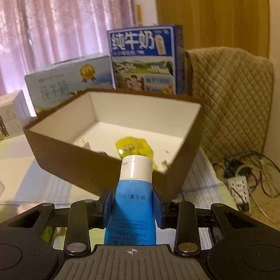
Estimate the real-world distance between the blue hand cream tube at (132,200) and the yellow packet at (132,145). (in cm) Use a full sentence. Measured point to point, the blue hand cream tube at (132,200) and the yellow packet at (132,145) are 31 centimetres apart.
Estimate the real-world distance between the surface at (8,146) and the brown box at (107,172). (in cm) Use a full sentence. Measured point to point, the surface at (8,146) and the brown box at (107,172) are 47 centimetres apart.
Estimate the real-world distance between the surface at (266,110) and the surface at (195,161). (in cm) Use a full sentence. Measured point to point, the surface at (266,110) and the surface at (195,161) are 56 centimetres apart.
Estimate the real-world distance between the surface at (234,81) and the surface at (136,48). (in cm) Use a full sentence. Measured point to point, the surface at (234,81) and the surface at (136,48) are 40 centimetres apart.
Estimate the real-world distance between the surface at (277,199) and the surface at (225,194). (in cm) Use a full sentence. Measured point to point, the surface at (277,199) and the surface at (225,194) are 54 centimetres apart.
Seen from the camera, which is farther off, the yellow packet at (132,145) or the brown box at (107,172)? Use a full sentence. For the yellow packet at (132,145) versus the brown box at (107,172), the deeper object is the yellow packet.
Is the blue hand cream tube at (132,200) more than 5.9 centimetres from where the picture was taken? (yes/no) Yes.
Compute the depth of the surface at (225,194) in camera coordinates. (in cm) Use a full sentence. Measured from the camera, the surface at (225,194) is 33 centimetres away.
